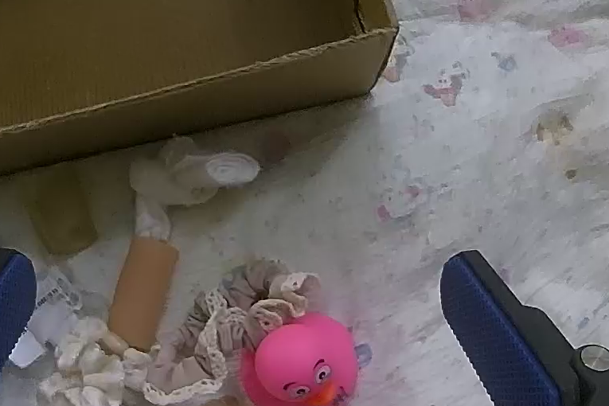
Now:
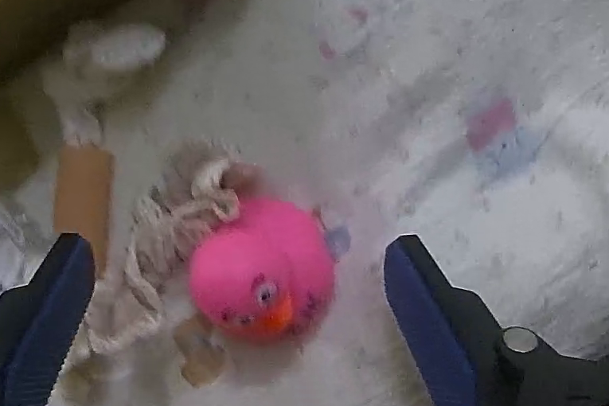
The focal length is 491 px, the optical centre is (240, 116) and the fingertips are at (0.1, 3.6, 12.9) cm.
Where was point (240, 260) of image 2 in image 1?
[306, 346]
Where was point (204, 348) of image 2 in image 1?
out of view
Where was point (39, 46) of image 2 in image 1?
[127, 142]
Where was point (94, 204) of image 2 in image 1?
[155, 289]
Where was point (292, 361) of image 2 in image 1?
out of view
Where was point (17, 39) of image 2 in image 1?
[116, 133]
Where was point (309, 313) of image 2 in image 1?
[336, 402]
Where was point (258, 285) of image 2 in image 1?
[319, 366]
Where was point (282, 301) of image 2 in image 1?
[330, 383]
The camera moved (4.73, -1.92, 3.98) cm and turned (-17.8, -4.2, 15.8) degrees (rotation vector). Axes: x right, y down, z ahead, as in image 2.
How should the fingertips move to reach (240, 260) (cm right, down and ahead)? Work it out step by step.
Same point in image 1: (306, 346)
Lens distortion: too large to triangulate
Estimated depth ~ 12.3 cm
Right of the camera = (x - centre x) * depth / focal length = (240 - 240) * 12.3 / 491 = 0.0 cm
Down from the camera = (y - centre y) * depth / focal length = (260 - 116) * 12.3 / 491 = 3.6 cm
Offset = (right, down, depth) - fingertips = (0.0, 3.6, 12.3) - (0.1, 3.6, 12.9) = (-0.1, 0.0, -0.6) cm
Between the fingers? yes
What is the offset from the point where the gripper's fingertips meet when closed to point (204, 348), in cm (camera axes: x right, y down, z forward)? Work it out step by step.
Same point in image 1: out of view, so can't triangulate
Estimated depth ~ 15.7 cm
Right of the camera ~ -1.3 cm
Down from the camera ~ 8.0 cm
Offset = (right, down, depth) - fingertips = (-1.3, 8.0, 15.7) - (0.1, 3.6, 12.9) = (-1.4, 4.4, 2.8) cm
Between the fingers? no
